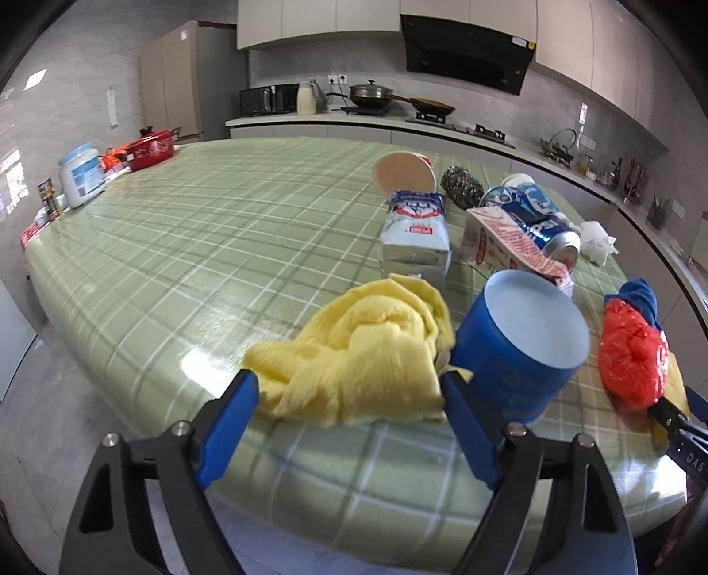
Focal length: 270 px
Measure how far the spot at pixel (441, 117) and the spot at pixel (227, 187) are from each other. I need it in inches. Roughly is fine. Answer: My estimate is 70 inches.
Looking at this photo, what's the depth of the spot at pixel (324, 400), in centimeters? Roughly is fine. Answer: Looks like 10 centimeters.
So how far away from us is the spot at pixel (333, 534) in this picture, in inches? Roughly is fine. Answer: Around 3 inches.
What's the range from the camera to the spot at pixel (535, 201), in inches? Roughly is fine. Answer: Its depth is about 8 inches.
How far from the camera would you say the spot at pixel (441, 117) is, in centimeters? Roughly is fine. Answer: I'd say 147 centimeters.
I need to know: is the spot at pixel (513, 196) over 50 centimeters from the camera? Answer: no
